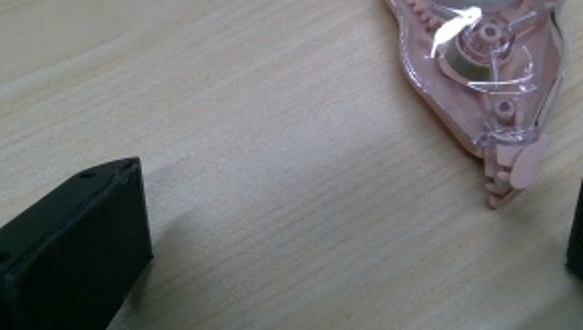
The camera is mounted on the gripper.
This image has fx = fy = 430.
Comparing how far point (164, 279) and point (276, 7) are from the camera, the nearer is point (164, 279).
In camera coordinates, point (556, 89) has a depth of 10.1 centimeters.
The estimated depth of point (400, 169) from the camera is 10.6 centimeters.
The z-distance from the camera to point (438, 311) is 9.2 centimeters.
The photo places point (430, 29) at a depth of 10.9 centimeters.
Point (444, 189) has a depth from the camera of 10.3 centimeters.
